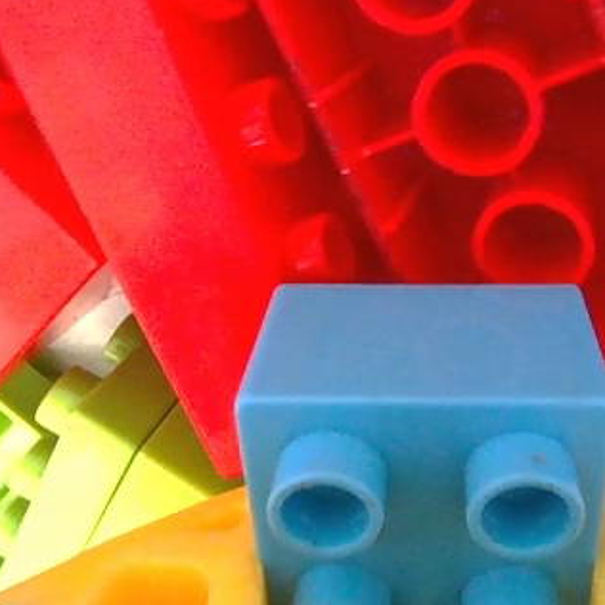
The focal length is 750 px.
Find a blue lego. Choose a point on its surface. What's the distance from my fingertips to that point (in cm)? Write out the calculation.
Where the fingertips would meet: pixel (426, 523), depth ≈ 9.3 cm
Blue lego: pixel (429, 427), depth ≈ 6.2 cm
Forward = object depth − fingertip depth = 6.2 − 9.3 = -3.1 cm
Right of the fingertips ≈ 0.0 cm
Down from the fingertips ≈ -2.0 cm
Distance = √(forward² + right² + down²) = √((-3.1)² + 0.0² + (-2.0)²) = 3.7 cm
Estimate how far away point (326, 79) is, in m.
0.080
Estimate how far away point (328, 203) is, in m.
0.089
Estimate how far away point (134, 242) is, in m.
0.081
